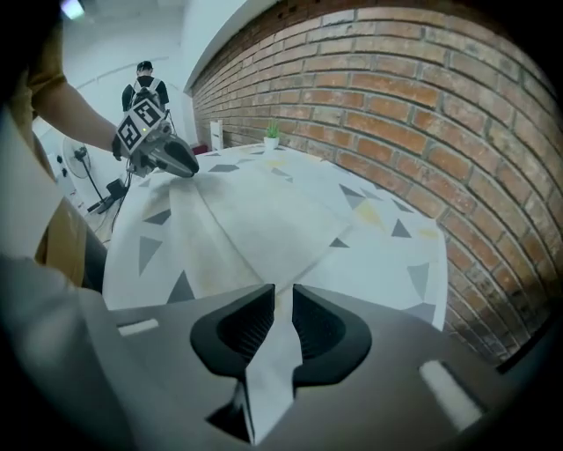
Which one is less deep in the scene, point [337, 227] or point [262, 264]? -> Point [262, 264]
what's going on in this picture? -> a gripper camera looks over a table with a triangle pattern and a pale cloth laid on it, beside a brick wall, while someone on the left holds another gripper with a black and white marker and another person stands in the background.
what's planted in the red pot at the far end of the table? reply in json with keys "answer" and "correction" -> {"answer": "a small green plant", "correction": "the pot is white, not red"}
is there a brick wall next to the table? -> yes, there is
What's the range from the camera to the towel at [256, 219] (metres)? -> 0.202 m
